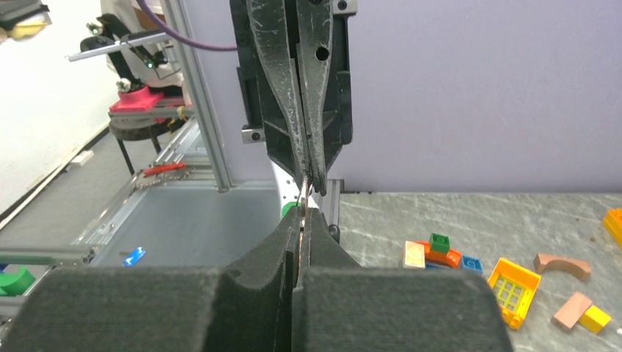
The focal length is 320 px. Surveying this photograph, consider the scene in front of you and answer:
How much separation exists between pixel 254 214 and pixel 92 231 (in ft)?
1.232

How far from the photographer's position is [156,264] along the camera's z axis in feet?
2.075

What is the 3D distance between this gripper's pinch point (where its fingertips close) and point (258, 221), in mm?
582

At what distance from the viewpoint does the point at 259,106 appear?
218 millimetres

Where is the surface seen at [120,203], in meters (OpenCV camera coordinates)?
(-0.498, 0.073, 0.801)

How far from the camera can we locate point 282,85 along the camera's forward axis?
172 mm

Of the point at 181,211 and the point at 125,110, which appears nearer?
the point at 181,211

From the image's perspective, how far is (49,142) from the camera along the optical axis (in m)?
2.380

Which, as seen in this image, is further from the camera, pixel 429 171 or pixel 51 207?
pixel 51 207

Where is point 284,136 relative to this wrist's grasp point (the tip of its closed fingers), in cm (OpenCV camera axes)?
(-1.5, -4.4, 5.8)

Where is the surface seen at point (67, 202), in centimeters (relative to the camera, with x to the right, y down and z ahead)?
(-166.6, 18.8, 210.1)

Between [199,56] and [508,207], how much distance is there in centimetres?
74.2

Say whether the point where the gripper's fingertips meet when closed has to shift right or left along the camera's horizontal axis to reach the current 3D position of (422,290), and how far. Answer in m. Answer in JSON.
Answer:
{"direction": "right", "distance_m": 0.016}

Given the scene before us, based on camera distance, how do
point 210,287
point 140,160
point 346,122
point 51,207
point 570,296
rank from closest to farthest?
point 210,287 → point 346,122 → point 570,296 → point 51,207 → point 140,160

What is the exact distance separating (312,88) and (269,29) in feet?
0.146

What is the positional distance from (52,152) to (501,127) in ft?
9.705

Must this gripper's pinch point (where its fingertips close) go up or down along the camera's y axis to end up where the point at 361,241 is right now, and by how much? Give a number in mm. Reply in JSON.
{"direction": "down", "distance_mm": 119}

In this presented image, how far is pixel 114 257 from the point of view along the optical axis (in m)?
0.656

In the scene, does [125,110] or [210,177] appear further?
[125,110]

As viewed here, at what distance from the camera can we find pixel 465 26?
22.97 inches

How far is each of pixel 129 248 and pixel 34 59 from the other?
8.161 ft

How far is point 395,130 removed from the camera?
28.25 inches

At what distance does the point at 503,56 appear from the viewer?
608 mm

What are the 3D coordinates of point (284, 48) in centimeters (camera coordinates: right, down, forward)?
(-1.8, -7.1, 17.9)

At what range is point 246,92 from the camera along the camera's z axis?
21.4 cm

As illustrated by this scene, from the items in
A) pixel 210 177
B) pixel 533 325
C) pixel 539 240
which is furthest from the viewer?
pixel 210 177

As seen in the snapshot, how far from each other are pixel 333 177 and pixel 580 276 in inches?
20.48
